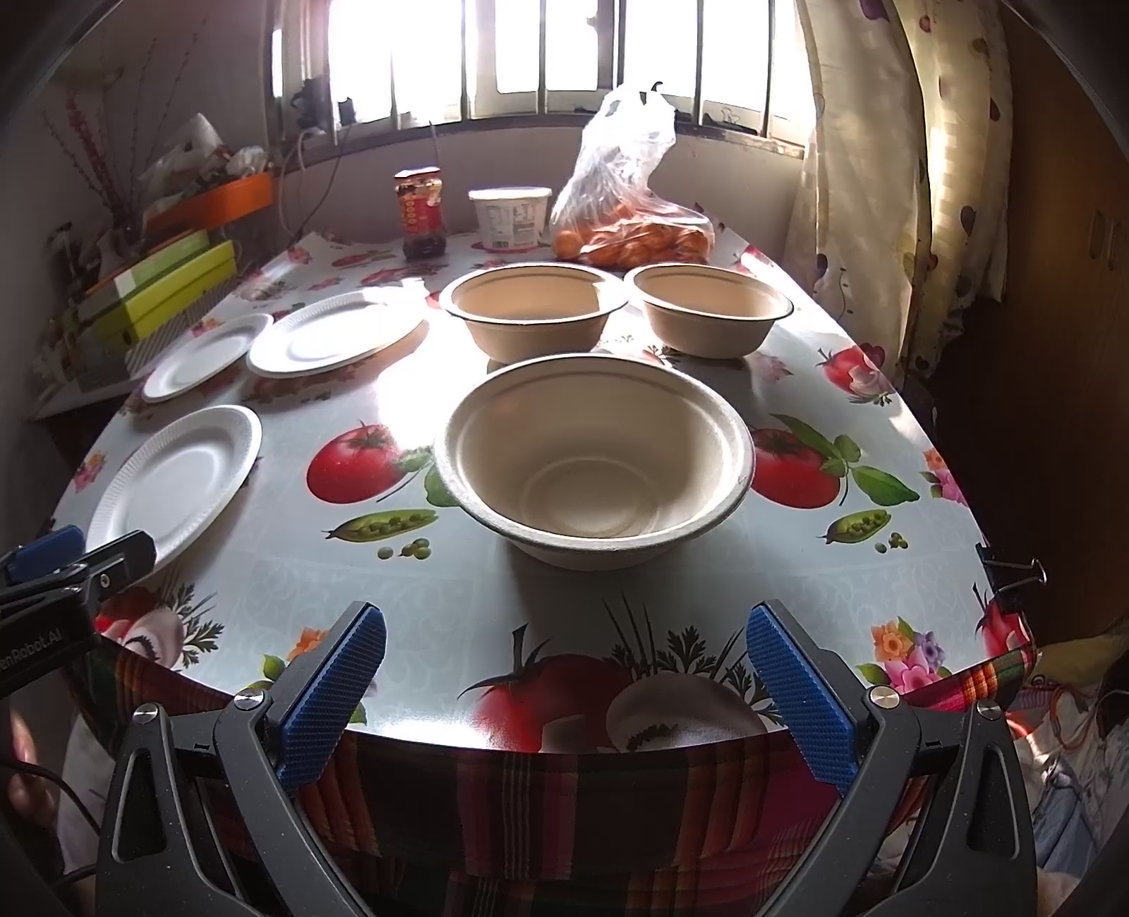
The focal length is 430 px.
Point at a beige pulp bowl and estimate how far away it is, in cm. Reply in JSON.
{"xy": [593, 460], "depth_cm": 22.9}
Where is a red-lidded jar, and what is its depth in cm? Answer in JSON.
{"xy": [417, 186], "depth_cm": 46.7}
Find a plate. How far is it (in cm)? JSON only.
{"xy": [202, 475], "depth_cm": 22.2}
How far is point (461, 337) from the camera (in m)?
0.34
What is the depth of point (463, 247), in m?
0.58
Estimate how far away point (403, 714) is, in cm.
13.2
